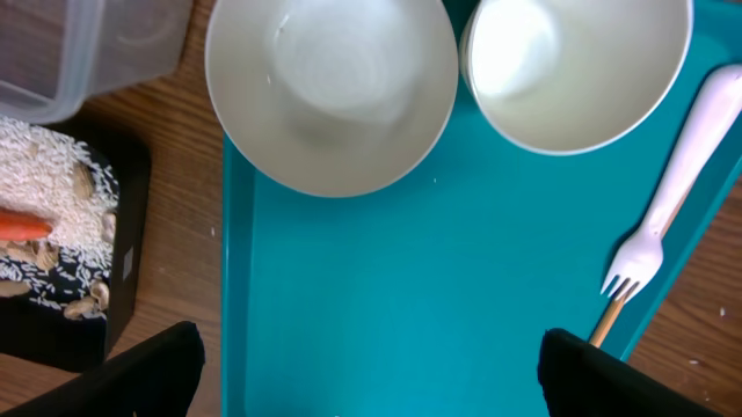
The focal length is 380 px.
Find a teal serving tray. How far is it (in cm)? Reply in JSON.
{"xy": [400, 287], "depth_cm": 27.7}
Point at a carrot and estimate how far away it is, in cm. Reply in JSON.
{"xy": [21, 226], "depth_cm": 24.4}
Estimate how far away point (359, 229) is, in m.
0.26
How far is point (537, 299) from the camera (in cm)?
27.5
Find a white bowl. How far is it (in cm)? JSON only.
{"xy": [333, 70], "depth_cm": 21.6}
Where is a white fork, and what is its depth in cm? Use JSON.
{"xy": [717, 105], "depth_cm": 20.7}
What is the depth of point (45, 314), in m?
0.30
